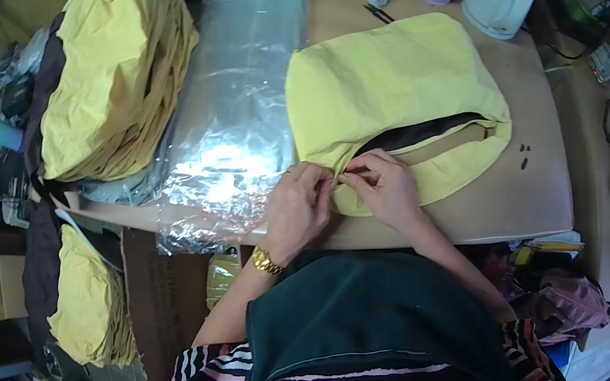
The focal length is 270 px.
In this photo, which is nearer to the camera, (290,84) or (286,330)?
(286,330)

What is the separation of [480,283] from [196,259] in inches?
38.58

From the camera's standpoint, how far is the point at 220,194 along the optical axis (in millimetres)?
442

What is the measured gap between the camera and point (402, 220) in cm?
33.0

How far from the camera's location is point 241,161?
44.3 cm

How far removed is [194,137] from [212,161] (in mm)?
64

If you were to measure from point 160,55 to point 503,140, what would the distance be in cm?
60.9

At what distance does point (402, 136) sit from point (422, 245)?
0.601 ft

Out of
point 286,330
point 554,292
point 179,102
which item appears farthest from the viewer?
point 179,102

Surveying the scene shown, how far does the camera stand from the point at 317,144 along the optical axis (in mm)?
366

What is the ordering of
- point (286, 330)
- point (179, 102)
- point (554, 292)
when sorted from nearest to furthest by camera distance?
point (286, 330)
point (554, 292)
point (179, 102)

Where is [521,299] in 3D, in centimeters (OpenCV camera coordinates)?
(42.0, 22.7, 38.1)

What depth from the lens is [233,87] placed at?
0.467 m

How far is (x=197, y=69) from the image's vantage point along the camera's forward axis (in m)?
0.478

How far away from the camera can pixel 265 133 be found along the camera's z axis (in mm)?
448

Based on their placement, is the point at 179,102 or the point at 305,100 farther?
the point at 179,102

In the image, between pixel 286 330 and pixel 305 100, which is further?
pixel 305 100

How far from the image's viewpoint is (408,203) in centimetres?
32.6

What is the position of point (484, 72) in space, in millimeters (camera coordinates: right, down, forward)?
(289, -189, 340)

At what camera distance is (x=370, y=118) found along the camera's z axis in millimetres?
341

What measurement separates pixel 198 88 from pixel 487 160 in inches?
21.27

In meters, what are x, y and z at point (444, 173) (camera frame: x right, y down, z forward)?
(0.218, -0.025, 0.386)

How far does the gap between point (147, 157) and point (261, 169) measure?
0.214 meters
